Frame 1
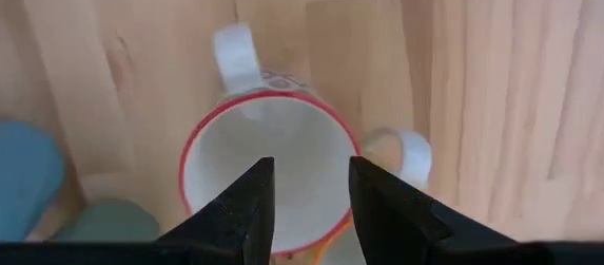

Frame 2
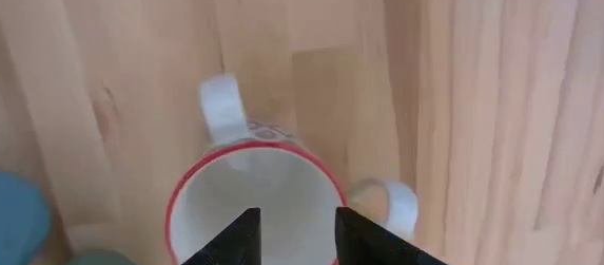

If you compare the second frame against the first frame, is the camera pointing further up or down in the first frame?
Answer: Down.
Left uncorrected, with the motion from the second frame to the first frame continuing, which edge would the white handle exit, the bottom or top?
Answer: Top.
